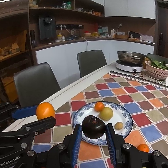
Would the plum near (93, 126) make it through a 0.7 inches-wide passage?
no
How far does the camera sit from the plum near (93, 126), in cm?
11.0 centimetres.
